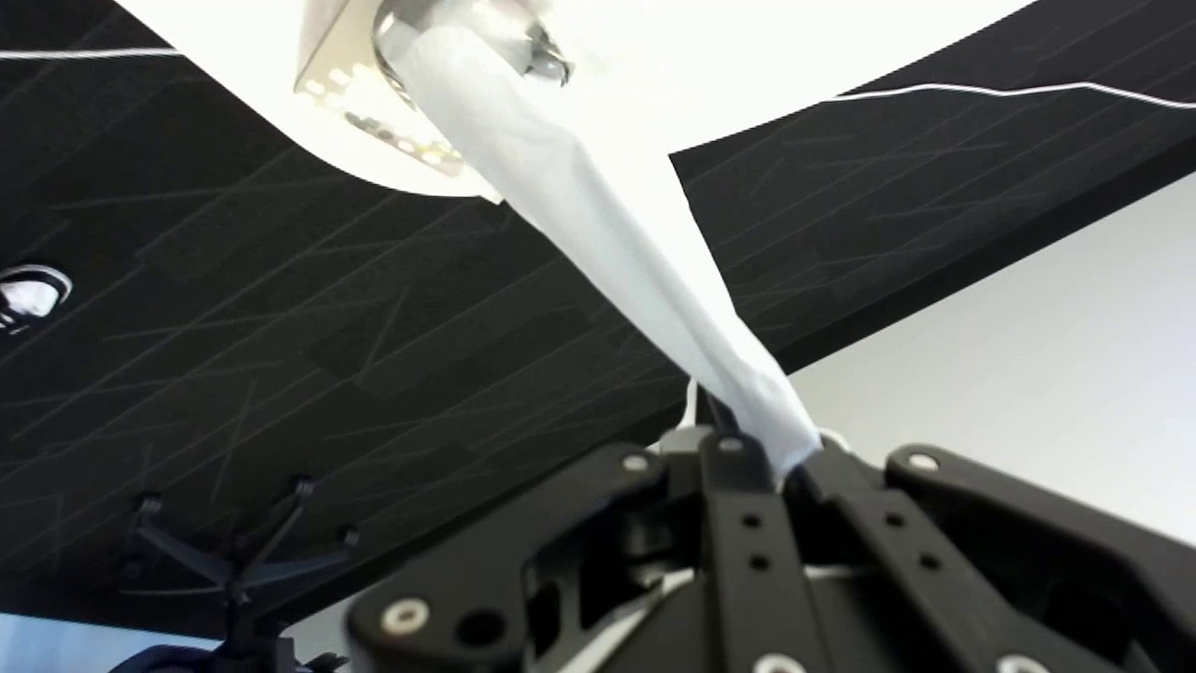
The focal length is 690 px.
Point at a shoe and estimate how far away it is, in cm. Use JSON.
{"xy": [35, 286], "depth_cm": 130.0}
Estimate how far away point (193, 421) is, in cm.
176.8
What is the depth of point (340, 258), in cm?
150.3
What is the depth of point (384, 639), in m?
0.08
